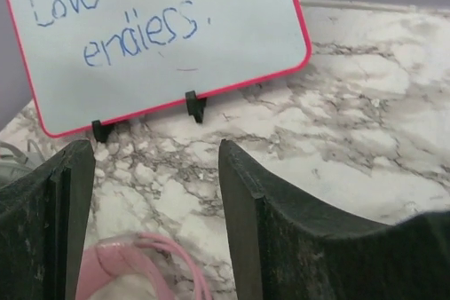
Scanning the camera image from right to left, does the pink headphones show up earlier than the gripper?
no
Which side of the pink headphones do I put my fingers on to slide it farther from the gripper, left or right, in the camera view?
right
